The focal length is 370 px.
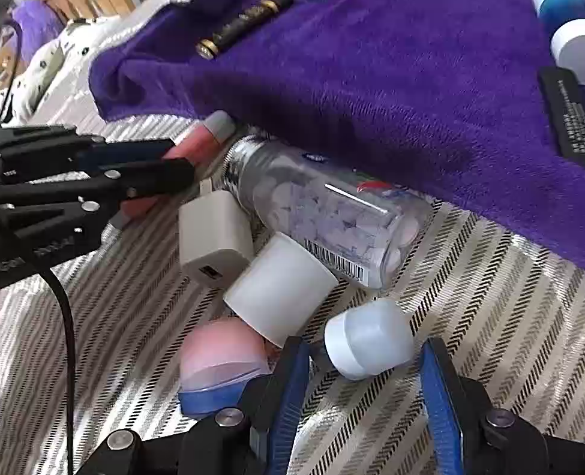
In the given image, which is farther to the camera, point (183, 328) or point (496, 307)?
point (183, 328)

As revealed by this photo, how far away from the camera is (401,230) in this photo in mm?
114

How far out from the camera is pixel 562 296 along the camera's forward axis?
10.7cm

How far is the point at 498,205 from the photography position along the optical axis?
119mm

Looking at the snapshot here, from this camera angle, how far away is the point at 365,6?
0.218 meters

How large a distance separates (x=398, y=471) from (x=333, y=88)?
0.471 feet

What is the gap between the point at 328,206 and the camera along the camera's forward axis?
0.393ft

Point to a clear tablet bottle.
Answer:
[332, 211]

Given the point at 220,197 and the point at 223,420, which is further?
the point at 220,197

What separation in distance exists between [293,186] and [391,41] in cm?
12.8

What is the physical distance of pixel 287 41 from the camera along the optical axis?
221 millimetres

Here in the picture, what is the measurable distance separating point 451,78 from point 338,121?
0.076 meters

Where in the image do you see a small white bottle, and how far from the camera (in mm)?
(369, 336), 107 mm

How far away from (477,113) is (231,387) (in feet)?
0.512

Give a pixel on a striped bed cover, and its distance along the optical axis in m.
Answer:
(566, 414), 0.089 m

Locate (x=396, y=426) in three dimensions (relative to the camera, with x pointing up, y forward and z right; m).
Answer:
(-0.064, 0.110, 0.033)

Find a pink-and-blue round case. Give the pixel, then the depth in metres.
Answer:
(222,355), 0.124 metres

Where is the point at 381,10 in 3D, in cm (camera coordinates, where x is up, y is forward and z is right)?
(15.5, 21.1, 5.3)

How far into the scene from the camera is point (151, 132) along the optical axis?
232 millimetres

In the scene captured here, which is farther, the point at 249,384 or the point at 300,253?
the point at 300,253

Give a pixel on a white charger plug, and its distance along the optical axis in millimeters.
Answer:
(210, 236), 139 millimeters

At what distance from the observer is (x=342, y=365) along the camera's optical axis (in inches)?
4.33
